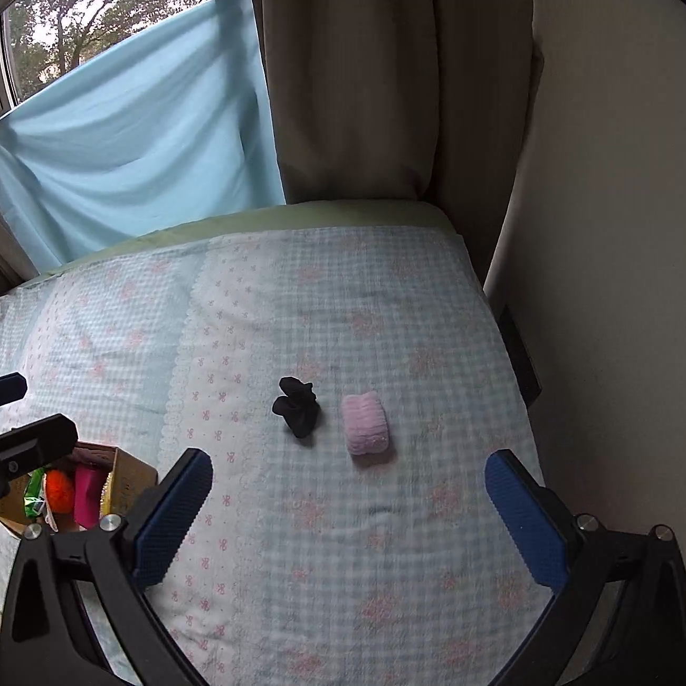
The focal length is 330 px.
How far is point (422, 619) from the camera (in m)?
0.280
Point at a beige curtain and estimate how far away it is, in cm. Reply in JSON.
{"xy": [372, 100], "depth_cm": 49.4}
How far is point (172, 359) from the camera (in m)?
0.506
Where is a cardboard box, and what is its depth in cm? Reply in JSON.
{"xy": [129, 477], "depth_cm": 33.2}
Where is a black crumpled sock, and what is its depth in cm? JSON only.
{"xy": [297, 406], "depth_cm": 41.4}
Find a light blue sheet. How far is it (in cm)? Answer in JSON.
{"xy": [134, 153], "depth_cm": 69.5}
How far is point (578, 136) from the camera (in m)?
0.343
